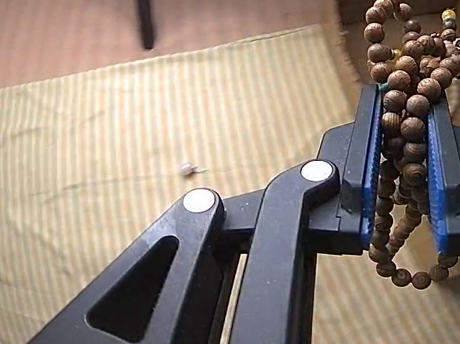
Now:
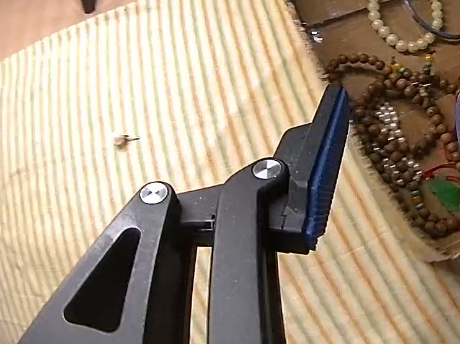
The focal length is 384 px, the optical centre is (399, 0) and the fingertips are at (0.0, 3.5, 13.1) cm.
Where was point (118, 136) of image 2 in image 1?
[185, 167]
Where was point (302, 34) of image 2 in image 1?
[346, 100]
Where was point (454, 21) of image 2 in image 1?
out of view
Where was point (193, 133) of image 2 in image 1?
[257, 171]
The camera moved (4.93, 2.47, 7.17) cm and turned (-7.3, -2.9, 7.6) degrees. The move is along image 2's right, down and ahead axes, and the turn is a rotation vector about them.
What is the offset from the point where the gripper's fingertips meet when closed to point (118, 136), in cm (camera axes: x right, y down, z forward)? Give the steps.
Match in image 1: (185, 167)
Lens distortion: too large to triangulate
Estimated depth ≈ 18.6 cm
Right of the camera ≈ -18.1 cm
Down from the camera ≈ 8.8 cm
Offset = (right, down, depth) − fingertips = (-18.1, 8.8, 18.6) − (0.0, 3.5, 13.1) = (-18.1, 5.3, 5.5) cm
Would closing now pinch that exact spot? no
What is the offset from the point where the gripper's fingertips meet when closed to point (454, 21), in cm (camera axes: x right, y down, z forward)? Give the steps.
Match in image 1: out of view, so can't triangulate
Estimated depth ≈ 29.4 cm
Right of the camera = (x − centre x) × depth ÷ focal length = (454 − 399) × 29.4 ÷ 384 = 4.2 cm
Down from the camera = (y − centre y) × depth ÷ focal length = (21 − 0) × 29.4 ÷ 384 = 1.6 cm
Offset = (right, down, depth) − fingertips = (4.2, 1.6, 29.4) − (0.0, 3.5, 13.1) = (4.2, -1.9, 16.3) cm
Would closing now pinch that exact spot? no
